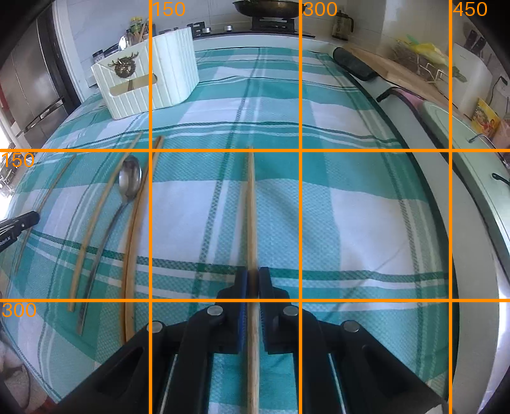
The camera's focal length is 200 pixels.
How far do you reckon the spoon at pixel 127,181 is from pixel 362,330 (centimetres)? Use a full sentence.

The distance separating the spoon at pixel 127,181 and pixel 362,330 is roughly 20.5 cm.

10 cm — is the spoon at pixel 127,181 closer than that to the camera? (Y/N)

N

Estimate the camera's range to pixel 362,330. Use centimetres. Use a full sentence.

Pixel 362,330 lies at roughly 5.8 cm from the camera.

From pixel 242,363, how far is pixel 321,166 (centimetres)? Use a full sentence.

distance from pixel 242,363 to pixel 321,166 is roughly 17.7 cm

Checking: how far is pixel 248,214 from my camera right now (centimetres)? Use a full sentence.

Looking through the camera, pixel 248,214 is about 15.2 cm away.

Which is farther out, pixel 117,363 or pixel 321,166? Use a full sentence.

Depth comparison of pixel 117,363 and pixel 321,166: the farther is pixel 321,166.

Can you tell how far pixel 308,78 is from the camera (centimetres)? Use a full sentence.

Judging by eye, pixel 308,78 is 30.6 cm from the camera.

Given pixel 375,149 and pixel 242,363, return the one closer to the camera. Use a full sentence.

Of pixel 375,149 and pixel 242,363, the one in front from the camera's view is pixel 242,363.

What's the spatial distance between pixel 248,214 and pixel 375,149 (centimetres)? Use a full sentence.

Going straight from pixel 248,214 to pixel 375,149 covers 17.4 cm.

